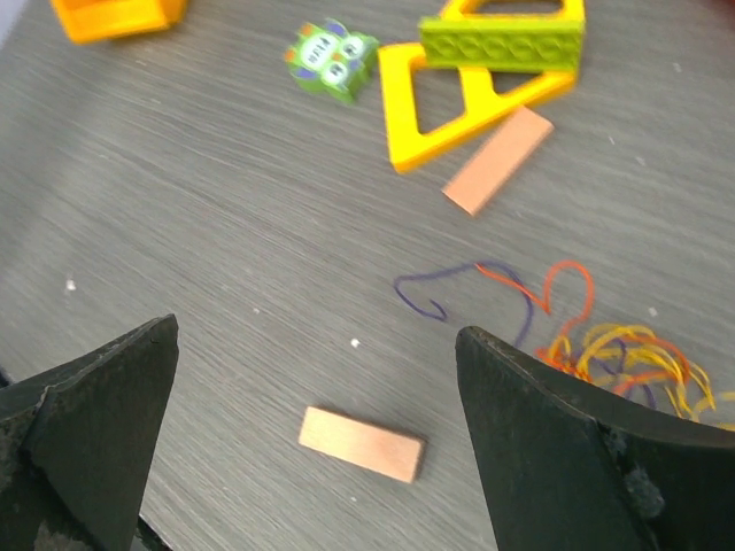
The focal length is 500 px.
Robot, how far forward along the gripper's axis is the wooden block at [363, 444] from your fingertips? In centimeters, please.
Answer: About 3.0 cm.
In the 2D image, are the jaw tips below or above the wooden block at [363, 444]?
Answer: Above.
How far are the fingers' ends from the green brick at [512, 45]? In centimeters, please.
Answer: About 25.0 cm.
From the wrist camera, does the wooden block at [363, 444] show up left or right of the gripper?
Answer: Right.
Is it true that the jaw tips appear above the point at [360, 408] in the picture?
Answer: Yes.
